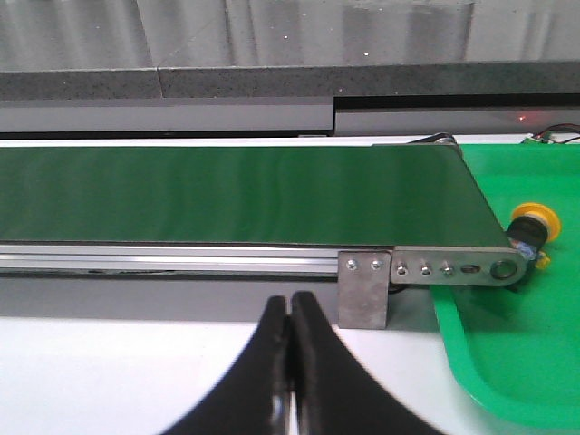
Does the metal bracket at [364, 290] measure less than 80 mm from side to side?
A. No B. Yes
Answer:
B
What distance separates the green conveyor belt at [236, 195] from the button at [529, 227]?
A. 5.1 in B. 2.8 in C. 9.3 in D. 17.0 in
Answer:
C
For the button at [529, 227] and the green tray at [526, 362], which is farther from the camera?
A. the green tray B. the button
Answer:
B
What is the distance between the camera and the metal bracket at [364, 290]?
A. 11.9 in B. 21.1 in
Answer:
A
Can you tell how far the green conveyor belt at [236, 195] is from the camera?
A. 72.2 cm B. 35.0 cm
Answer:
B
